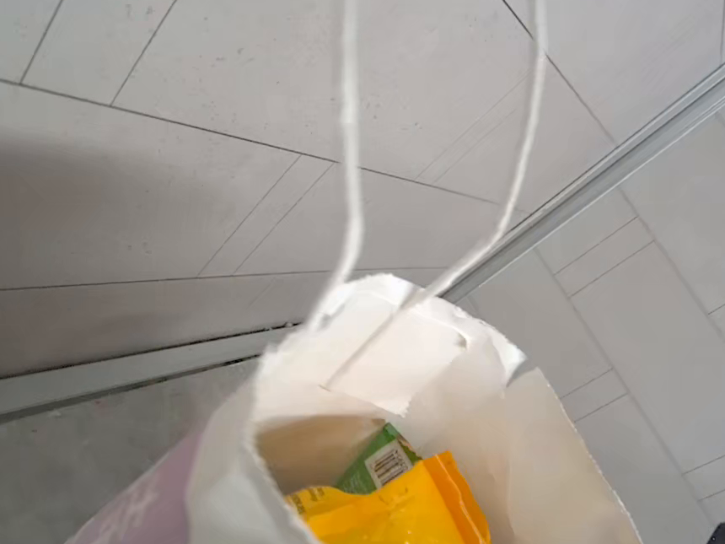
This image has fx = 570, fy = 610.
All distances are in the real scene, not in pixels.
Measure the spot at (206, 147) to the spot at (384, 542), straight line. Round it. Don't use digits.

twenty-two centimetres

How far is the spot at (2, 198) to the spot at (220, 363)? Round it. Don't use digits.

twenty-four centimetres

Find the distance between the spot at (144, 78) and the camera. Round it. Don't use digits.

twenty-five centimetres

